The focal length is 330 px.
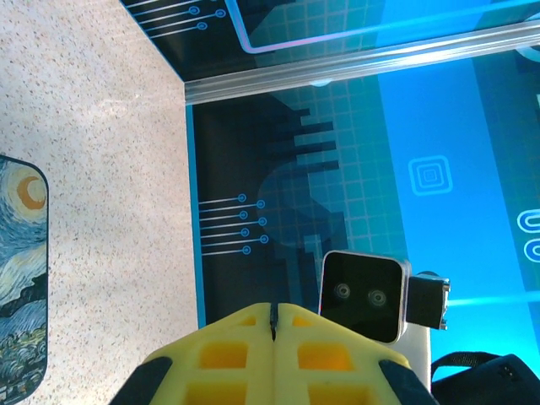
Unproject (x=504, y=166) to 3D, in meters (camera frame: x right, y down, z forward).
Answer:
(0.458, -0.069, 0.635)

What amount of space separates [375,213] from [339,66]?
0.321m

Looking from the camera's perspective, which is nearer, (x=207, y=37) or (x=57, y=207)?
(x=57, y=207)

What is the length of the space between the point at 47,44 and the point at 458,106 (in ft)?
2.289

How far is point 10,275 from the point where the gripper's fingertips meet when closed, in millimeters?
158

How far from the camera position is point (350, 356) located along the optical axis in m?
0.067

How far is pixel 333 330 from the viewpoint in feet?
0.241

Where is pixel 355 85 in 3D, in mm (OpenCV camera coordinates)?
(184, -250, 704)

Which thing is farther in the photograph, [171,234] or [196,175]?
[196,175]

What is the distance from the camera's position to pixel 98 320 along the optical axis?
34.2 centimetres

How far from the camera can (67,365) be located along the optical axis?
0.294 metres

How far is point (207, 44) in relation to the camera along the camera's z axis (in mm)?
618

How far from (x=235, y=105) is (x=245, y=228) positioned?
0.279 m

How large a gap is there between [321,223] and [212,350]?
61.5 cm

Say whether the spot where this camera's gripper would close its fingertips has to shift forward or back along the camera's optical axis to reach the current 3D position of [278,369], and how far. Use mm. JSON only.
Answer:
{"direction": "back", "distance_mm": 34}

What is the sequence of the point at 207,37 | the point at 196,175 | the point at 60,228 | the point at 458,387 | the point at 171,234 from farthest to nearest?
1. the point at 196,175
2. the point at 207,37
3. the point at 171,234
4. the point at 60,228
5. the point at 458,387

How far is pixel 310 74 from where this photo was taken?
2.317 ft

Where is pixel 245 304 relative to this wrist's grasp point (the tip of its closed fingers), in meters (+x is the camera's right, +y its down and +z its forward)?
(-0.052, 0.173, 0.573)

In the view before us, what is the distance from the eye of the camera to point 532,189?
0.620 m

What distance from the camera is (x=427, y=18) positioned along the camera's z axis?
1.997ft

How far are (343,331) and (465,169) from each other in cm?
68.8

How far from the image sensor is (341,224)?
66.7cm

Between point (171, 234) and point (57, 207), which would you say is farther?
point (171, 234)

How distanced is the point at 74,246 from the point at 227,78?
517mm

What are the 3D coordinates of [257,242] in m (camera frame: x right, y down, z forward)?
(-0.025, 0.084, 0.685)

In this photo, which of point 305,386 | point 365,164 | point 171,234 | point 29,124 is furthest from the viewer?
point 365,164

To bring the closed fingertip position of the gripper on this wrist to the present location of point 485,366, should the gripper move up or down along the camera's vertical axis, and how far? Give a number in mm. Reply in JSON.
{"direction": "down", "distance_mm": 69}
